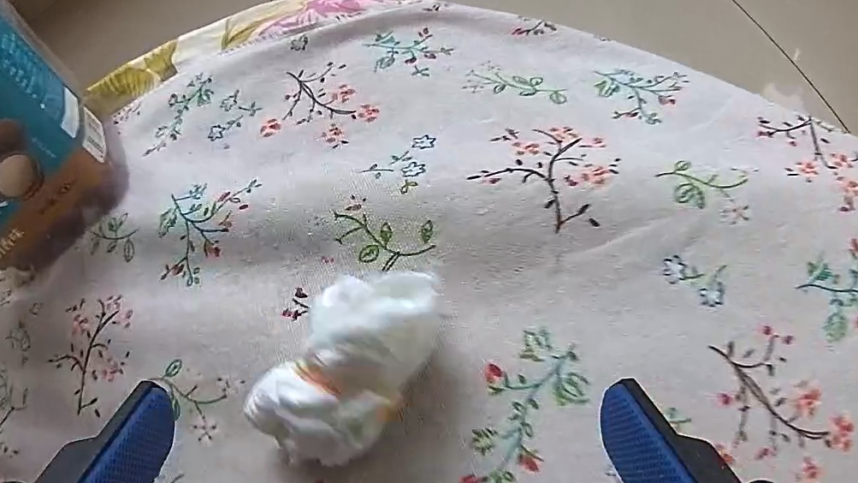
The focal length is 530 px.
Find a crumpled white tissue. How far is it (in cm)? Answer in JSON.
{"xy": [348, 367], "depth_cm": 14.1}
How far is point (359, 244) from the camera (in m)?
0.18
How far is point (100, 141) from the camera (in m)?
0.23
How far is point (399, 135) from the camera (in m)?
0.21
